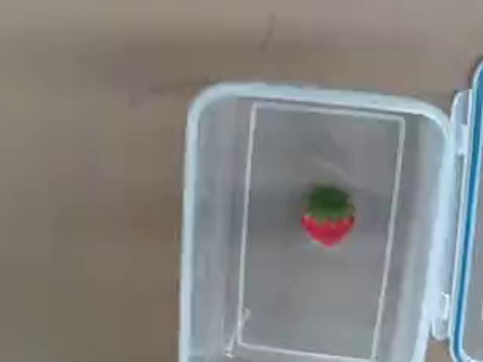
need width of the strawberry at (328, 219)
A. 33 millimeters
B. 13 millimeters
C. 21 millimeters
A
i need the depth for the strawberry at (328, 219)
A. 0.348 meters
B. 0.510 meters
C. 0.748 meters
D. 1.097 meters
A
